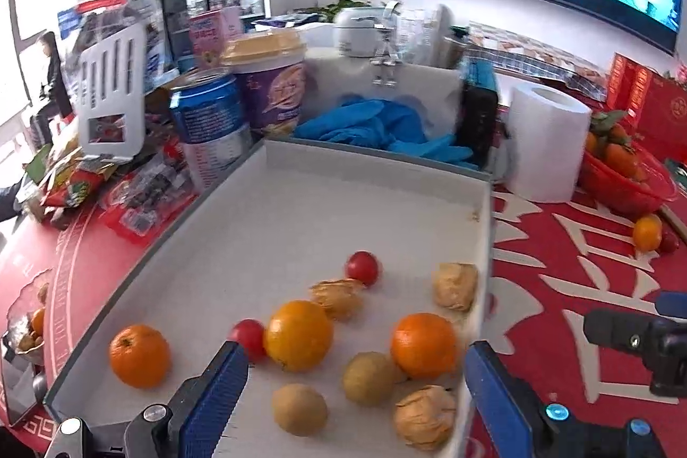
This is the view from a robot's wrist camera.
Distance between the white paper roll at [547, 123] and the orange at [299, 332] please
~24.9 centimetres

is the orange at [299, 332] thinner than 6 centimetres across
yes

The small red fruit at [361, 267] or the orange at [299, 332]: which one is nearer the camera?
It looks like the orange is nearer.

